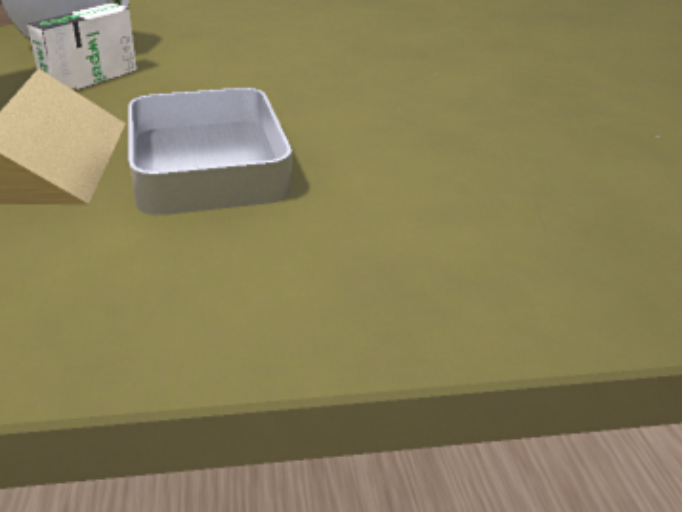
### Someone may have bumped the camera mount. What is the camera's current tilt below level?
about 37°

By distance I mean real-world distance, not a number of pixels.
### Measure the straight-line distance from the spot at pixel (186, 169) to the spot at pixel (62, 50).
about 6 inches

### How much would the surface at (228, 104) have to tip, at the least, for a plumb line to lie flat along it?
about 0°

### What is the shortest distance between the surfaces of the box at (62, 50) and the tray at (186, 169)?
about 3 inches

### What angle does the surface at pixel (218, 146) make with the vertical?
about 90°

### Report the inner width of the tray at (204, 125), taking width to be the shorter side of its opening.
about 3 inches

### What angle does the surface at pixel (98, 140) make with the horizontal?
about 38°

